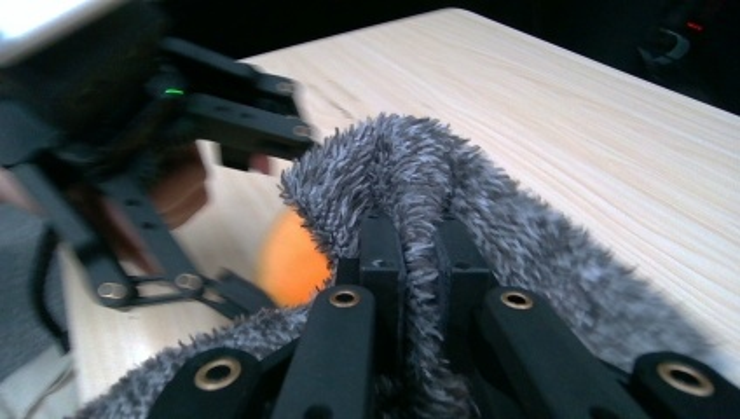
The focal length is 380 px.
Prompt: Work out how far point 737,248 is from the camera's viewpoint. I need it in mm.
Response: 267

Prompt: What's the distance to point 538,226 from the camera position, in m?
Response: 0.099

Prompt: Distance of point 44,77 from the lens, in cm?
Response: 10.7

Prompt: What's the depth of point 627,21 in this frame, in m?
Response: 1.304

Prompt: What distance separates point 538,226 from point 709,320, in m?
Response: 0.217

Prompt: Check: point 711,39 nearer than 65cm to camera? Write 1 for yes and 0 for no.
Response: 0

